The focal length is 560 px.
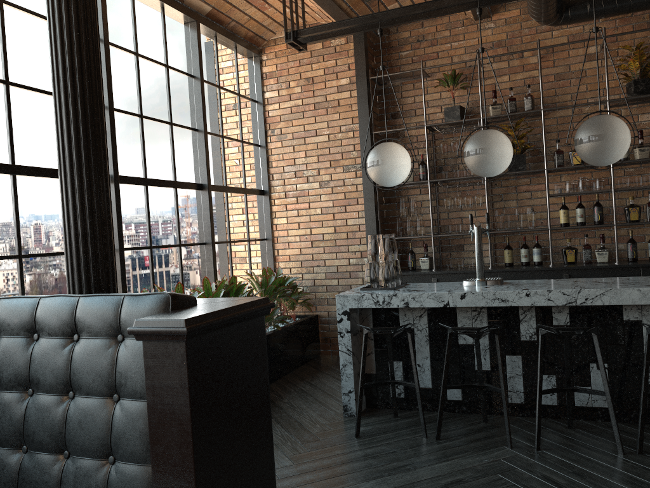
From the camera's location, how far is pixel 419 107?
20.3 ft

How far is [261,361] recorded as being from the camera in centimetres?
182

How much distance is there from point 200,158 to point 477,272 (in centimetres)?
279

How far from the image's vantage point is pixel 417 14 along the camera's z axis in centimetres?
425

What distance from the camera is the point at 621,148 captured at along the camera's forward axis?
3.60 meters

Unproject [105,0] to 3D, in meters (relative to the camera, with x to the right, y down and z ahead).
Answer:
(-1.63, -1.81, 4.19)

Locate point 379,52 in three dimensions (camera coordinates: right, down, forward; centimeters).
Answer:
(61, -215, 633)

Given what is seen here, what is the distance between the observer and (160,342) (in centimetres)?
148

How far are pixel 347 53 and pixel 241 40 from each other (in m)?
1.15

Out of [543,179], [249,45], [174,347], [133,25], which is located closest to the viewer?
[174,347]

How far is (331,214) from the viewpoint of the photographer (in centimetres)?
619

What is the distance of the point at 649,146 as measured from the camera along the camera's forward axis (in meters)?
5.14

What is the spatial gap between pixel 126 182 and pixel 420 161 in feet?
10.5

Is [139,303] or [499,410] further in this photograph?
[499,410]

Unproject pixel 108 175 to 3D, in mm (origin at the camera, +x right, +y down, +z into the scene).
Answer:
(-926, -292, 2405)

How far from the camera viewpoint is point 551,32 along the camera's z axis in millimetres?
5651

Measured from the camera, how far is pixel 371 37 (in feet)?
20.5

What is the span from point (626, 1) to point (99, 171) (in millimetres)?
4630

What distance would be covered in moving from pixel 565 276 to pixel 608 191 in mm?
1016

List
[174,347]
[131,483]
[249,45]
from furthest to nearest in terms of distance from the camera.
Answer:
1. [249,45]
2. [131,483]
3. [174,347]

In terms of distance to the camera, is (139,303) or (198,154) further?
(198,154)

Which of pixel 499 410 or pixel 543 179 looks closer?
pixel 499 410

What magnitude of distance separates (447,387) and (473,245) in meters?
2.66
